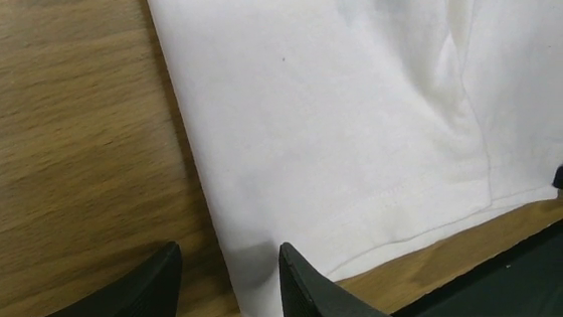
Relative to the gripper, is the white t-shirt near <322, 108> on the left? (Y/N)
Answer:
N
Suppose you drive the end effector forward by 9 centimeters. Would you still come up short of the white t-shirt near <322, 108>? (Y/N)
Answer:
N
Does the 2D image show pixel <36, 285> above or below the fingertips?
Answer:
below
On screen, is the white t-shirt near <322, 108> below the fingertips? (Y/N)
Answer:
N
